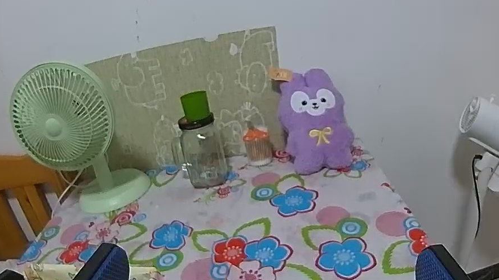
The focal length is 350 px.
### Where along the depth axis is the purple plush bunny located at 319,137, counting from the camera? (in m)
~0.665 m.

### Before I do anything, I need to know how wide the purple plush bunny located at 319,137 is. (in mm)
~124 mm.

